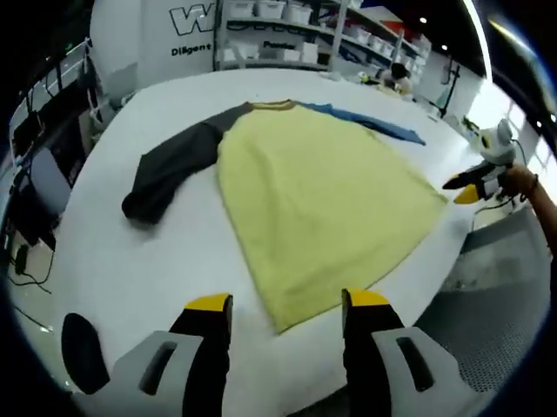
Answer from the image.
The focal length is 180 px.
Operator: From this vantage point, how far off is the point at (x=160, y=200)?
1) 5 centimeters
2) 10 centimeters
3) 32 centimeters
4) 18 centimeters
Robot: 4
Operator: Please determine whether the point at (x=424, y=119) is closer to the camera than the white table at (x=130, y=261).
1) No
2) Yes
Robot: 1
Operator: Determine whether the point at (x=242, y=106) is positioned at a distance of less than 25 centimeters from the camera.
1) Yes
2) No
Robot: 2
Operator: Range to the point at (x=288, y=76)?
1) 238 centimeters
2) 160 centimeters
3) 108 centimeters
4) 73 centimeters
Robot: 4
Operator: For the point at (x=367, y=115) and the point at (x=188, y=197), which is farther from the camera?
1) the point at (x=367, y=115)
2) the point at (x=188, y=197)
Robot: 1
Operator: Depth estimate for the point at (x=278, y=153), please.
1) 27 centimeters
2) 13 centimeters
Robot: 1
